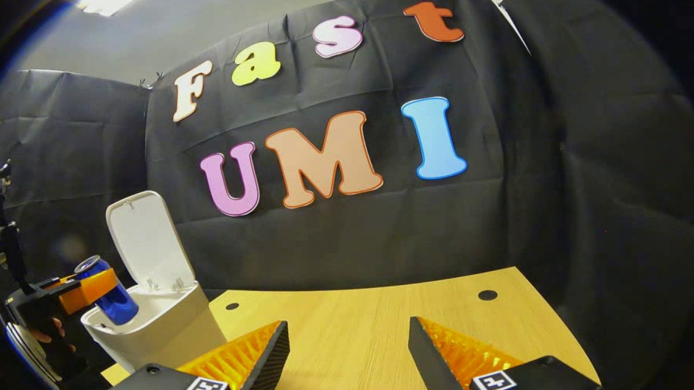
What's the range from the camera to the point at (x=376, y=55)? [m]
0.808 m.
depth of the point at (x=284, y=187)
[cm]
87.0 cm.
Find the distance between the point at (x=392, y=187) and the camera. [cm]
78.8 cm.
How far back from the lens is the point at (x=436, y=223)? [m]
0.757 m.
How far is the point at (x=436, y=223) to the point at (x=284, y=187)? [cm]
52.2 cm.
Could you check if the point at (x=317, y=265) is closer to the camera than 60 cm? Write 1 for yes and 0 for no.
0
